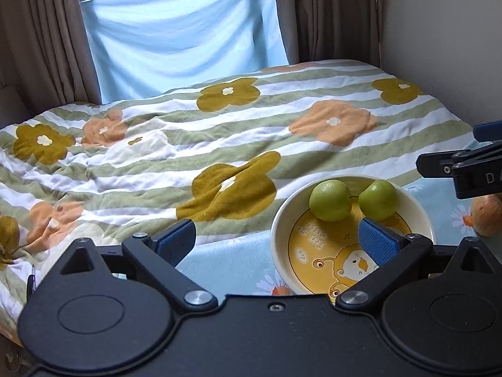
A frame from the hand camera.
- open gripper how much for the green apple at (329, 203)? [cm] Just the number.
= 5.0
